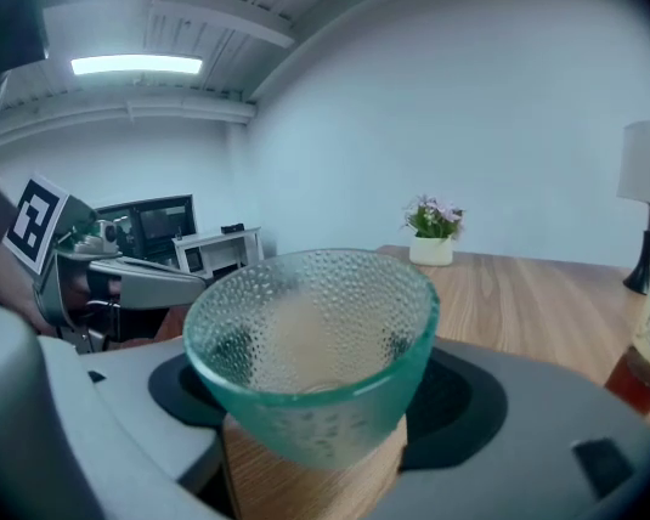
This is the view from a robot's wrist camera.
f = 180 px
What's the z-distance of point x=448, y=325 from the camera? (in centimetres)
24.7 centimetres
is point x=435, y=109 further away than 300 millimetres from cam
yes
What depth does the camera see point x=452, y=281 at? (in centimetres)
37.2 centimetres
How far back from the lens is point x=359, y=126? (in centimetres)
114.8 centimetres
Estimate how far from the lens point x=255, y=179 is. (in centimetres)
231.5 centimetres
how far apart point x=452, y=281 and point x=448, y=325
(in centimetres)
16.7 centimetres
